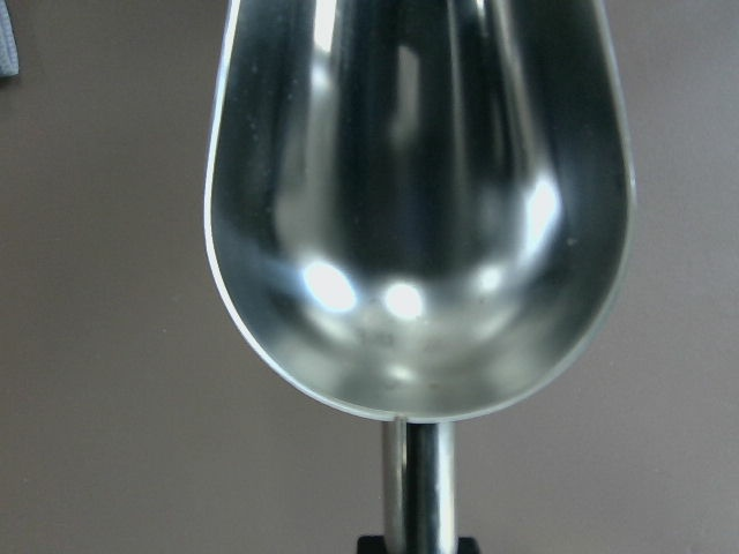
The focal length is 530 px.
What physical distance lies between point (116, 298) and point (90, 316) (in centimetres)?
2.0

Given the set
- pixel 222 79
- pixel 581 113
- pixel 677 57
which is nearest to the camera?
pixel 222 79

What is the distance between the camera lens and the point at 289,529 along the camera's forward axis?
0.361 meters

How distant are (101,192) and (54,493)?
0.198m

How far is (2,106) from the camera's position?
1.037 ft

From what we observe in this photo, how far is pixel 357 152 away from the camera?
15.6cm

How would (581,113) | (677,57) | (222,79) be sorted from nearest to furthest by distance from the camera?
1. (222,79)
2. (581,113)
3. (677,57)

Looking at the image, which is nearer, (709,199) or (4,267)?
(4,267)

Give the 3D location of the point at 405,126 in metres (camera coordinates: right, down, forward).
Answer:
(0.010, -0.044, 0.156)

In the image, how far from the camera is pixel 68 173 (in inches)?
12.73

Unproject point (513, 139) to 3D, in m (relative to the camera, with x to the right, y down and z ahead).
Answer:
(0.042, -0.041, 0.159)

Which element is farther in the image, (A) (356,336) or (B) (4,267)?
(B) (4,267)

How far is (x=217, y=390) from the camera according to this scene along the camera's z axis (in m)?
0.346

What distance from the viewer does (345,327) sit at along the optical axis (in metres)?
0.150

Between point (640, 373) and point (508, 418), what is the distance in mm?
97

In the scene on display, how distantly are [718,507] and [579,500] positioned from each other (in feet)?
0.349

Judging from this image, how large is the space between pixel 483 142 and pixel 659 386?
0.294 m

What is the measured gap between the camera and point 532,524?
0.374 meters

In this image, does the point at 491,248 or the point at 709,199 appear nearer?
the point at 491,248

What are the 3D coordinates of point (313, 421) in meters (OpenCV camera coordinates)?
(-0.038, 0.097, 0.353)

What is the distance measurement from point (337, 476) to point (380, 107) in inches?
10.85

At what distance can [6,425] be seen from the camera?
0.338 m

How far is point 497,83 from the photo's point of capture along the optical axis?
15.6 centimetres
